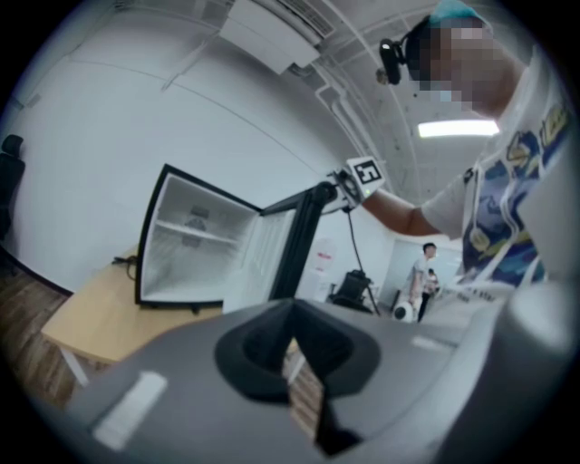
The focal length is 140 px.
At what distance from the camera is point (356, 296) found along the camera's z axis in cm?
218.2

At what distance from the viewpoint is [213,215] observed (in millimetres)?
604

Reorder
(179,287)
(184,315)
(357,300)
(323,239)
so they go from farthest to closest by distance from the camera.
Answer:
(357,300)
(323,239)
(179,287)
(184,315)

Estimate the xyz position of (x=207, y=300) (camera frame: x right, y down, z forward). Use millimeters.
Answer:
(-342, 280, 474)

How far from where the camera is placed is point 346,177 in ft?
0.92

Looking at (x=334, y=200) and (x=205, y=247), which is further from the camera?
(x=205, y=247)

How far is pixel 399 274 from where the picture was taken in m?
3.54

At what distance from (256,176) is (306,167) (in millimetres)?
723

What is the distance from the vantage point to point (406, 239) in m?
3.69

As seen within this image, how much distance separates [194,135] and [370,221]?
336.7cm

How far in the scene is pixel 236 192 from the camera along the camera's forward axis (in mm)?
1216

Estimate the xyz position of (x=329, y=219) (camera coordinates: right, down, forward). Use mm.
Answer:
(583, -187, 2025)

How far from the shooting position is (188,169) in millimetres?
933

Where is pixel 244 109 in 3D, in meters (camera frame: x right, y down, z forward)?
(-0.487, -1.285, 1.101)

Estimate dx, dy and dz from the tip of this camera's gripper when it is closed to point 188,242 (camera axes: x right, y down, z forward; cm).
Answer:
(-47.1, -0.6, 42.7)

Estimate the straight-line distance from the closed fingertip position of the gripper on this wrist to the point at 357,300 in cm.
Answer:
262.4

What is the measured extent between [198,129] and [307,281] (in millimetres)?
2049

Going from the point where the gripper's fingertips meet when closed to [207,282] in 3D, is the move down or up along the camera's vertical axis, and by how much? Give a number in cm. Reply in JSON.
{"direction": "down", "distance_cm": 19.2}

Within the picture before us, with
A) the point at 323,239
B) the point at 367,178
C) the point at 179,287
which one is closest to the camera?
the point at 367,178

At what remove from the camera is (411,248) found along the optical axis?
350.4cm

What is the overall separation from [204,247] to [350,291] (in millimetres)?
2492

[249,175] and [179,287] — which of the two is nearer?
[179,287]

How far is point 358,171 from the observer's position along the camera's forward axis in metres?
0.27

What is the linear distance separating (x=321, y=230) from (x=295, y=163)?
974 mm

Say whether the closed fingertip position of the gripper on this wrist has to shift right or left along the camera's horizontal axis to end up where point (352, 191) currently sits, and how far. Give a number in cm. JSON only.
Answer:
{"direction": "right", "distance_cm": 12.9}

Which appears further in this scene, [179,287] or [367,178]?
[179,287]

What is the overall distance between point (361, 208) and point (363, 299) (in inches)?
68.55
